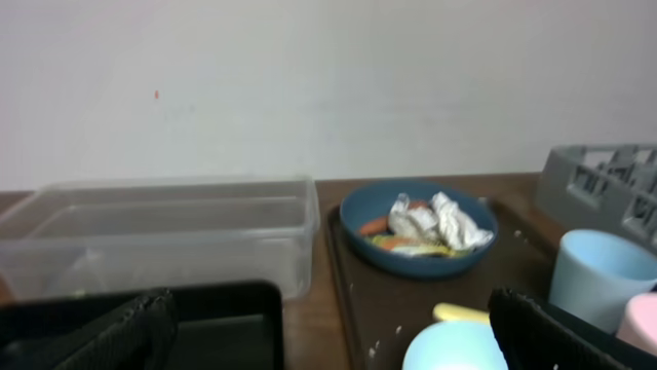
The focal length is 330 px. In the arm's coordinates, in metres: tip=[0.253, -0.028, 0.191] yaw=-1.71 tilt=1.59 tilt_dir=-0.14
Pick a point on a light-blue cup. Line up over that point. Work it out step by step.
Light-blue cup: pixel (591, 288)
Where the gripper would land: below the picture
Offset right in the picture ~ 0.242 m
Offset up in the picture ~ 0.158 m
Picture right, in the arm's axes = (cos(yaw), sin(yaw)) = (cos(-1.71), sin(-1.71)) = (-0.139, -0.990)
Picture up, in the arm's axes = (-sin(yaw), cos(yaw)) = (0.990, -0.139)
Move = offset right * picture right + offset up * picture up = 0.242 * (-0.139, -0.990) + 0.158 * (0.990, -0.139) = (0.123, -0.262) m
Target = tip + move = (0.253, -0.028) + (0.123, -0.262) = (0.376, -0.290) m
Distance to move = sqrt(0.123**2 + (-0.262)**2) = 0.289 m
Lined up before moving (within 0.02 m)? 0.289 >= 0.02, so no
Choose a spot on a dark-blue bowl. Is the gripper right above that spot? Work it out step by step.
Dark-blue bowl: pixel (368, 201)
Where the gripper would land: below the picture
Offset right in the picture ~ 0.065 m
Offset up in the picture ~ 0.380 m
Picture right, in the arm's axes = (cos(yaw), sin(yaw)) = (cos(-1.71), sin(-1.71)) = (-0.139, -0.990)
Picture up, in the arm's axes = (-sin(yaw), cos(yaw)) = (0.990, -0.139)
Move = offset right * picture right + offset up * picture up = 0.065 * (-0.139, -0.990) + 0.380 * (0.990, -0.139) = (0.367, -0.117) m
Target = tip + move = (0.253, -0.028) + (0.367, -0.117) = (0.620, -0.145) m
Distance to move = sqrt(0.367**2 + (-0.117)**2) = 0.385 m
Lined up (within 0.02 m)? 0.385 >= 0.02, so no
